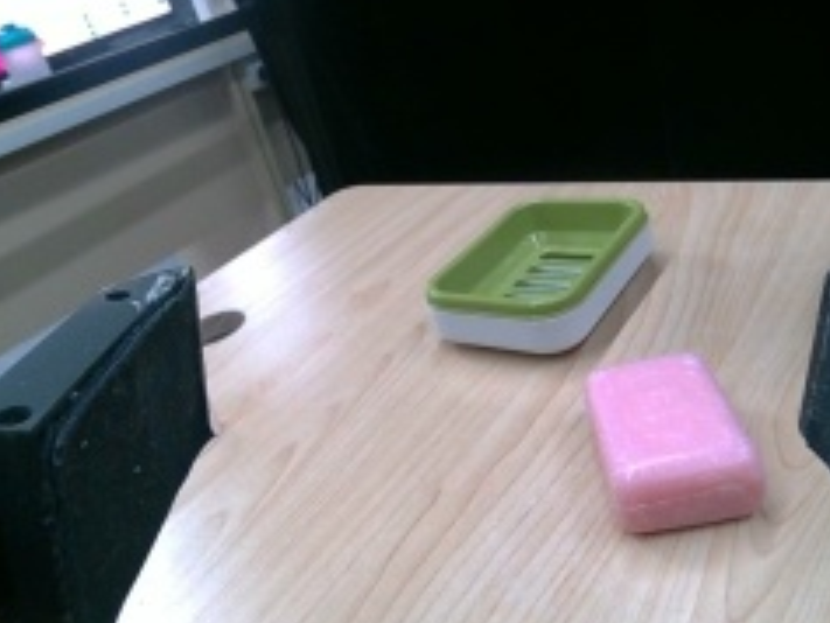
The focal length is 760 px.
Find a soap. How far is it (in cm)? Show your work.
Position in the image: (674, 442)
Edge pixels: (601, 461), (740, 427)
Span in pixels = √((740 - 601)² + (461 - 427)²) = 143 px
Physical span ≈ 5.2 cm
Depth = focal length · physical span / span in pixels = 760 · 5.2 / 143 = 27.6 cm
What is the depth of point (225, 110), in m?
1.627
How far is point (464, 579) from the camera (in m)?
0.290
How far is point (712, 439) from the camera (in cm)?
27.5
